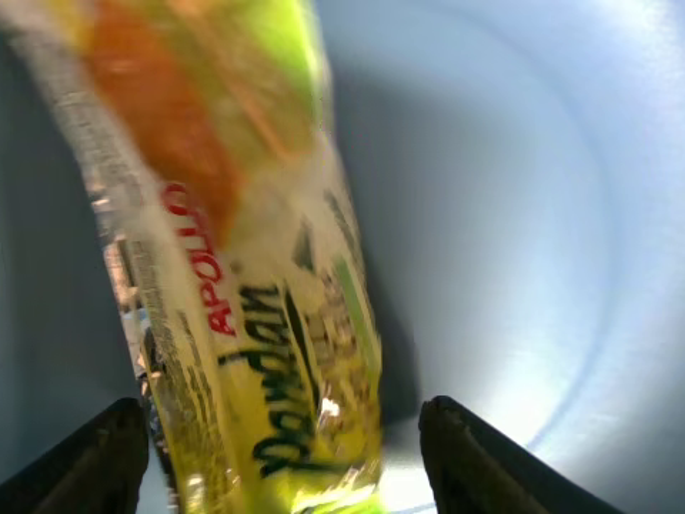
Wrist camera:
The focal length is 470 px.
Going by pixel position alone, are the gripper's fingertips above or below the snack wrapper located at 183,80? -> The gripper's fingertips appear below the snack wrapper located at 183,80 in the image.
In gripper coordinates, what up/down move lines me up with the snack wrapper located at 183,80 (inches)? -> It's 2.5 inches up.
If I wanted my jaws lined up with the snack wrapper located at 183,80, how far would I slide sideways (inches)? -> From here, 0.6 inches left.
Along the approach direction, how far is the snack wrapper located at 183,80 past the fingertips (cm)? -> Still 1.7 centimeters.
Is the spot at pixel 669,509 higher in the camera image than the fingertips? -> No.
